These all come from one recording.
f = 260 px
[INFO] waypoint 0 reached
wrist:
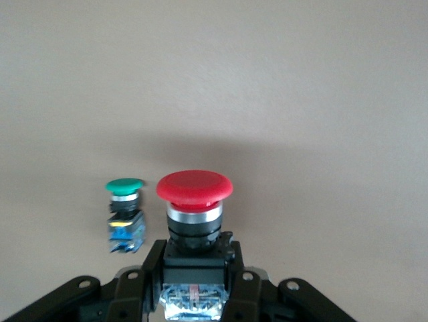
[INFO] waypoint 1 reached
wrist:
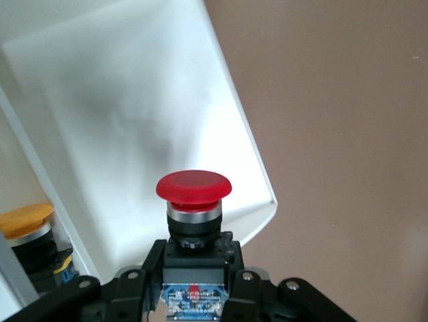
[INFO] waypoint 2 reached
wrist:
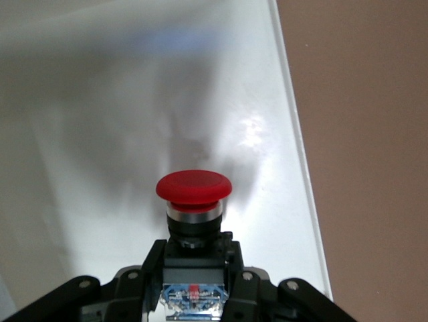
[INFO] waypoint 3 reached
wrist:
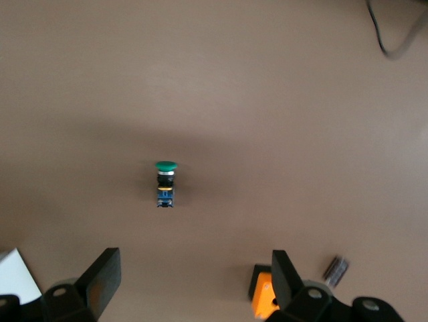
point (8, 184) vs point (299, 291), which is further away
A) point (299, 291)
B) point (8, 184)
B)
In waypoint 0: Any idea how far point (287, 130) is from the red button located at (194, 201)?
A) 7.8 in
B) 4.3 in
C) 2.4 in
A)
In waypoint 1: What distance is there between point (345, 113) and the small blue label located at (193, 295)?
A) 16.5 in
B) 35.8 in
A)
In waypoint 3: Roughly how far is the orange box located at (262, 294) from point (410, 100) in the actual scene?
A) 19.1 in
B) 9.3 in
A)
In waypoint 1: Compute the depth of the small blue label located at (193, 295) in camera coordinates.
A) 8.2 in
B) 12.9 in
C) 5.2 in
C)
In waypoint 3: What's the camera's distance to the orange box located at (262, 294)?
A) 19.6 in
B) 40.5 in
A)
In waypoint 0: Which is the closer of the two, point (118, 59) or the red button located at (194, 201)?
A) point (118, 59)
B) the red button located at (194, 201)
B)
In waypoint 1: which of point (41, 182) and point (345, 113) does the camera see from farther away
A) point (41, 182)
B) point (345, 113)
B)
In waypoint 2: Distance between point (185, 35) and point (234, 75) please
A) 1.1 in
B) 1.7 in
B)
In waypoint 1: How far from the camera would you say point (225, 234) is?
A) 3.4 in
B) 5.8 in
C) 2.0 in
B)
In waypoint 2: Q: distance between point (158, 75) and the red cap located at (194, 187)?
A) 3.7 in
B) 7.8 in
A)
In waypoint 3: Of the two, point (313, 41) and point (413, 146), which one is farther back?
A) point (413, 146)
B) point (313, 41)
A)
